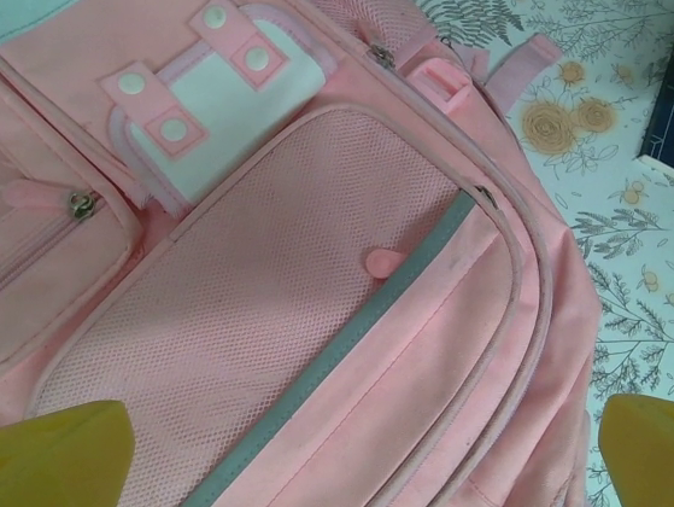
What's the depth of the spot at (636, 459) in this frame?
about 0.081m

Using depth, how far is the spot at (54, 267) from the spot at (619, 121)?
about 0.382m

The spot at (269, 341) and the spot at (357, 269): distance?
about 0.051m

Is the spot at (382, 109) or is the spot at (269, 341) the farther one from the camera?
the spot at (382, 109)

